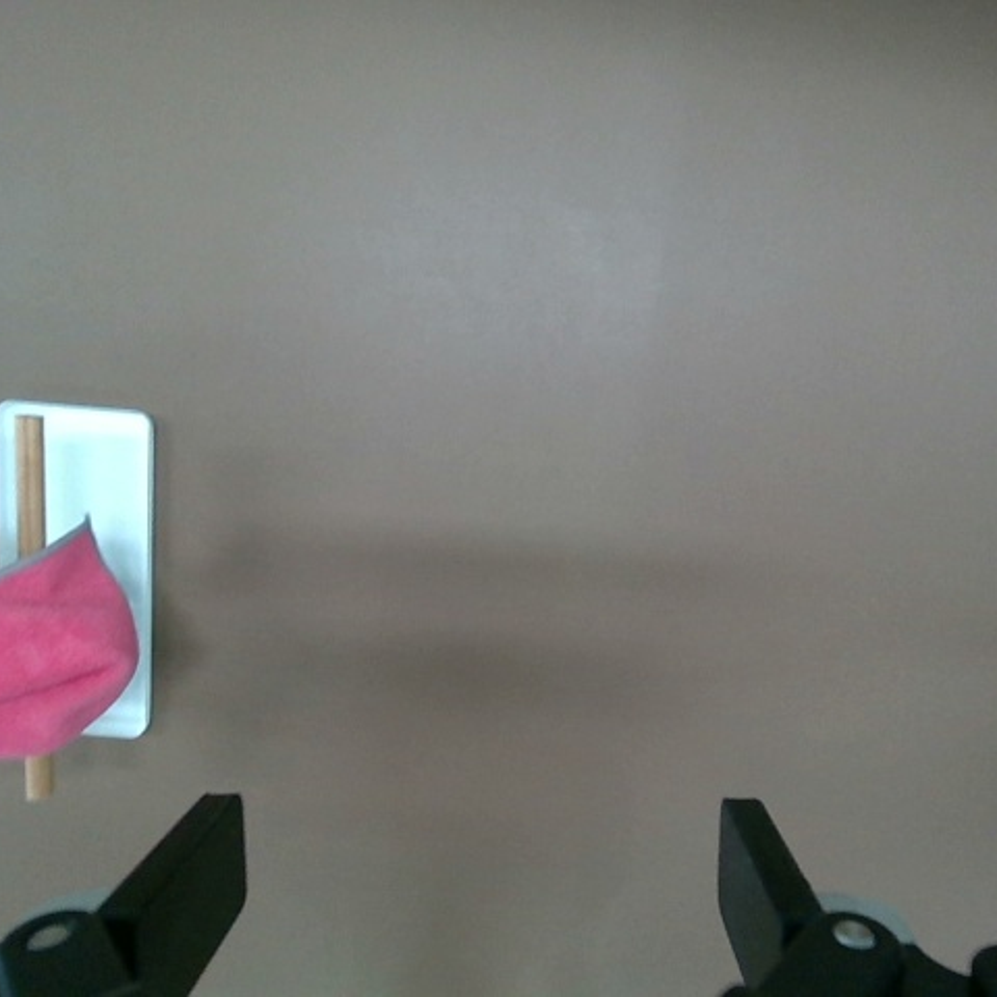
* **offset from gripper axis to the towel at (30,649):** 280 mm to the left, then 44 mm down.
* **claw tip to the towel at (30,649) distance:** 403 mm.
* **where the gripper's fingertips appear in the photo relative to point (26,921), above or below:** Above.
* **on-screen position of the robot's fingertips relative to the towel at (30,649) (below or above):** Below.
